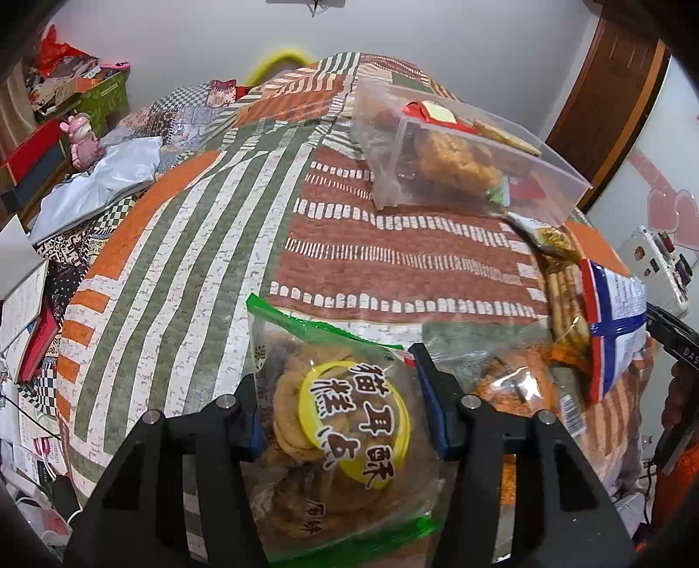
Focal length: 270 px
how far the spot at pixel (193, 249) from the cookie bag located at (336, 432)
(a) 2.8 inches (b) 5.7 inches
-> (b) 5.7 inches
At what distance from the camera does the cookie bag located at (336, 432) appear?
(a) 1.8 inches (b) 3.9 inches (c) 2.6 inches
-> (c) 2.6 inches
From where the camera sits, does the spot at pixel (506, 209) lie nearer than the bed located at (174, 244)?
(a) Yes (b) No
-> (b) No
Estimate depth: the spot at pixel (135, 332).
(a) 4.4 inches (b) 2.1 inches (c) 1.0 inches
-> (a) 4.4 inches
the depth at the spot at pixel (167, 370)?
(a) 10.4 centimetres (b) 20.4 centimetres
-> (a) 10.4 centimetres
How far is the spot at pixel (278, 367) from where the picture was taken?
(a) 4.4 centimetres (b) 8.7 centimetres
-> (b) 8.7 centimetres
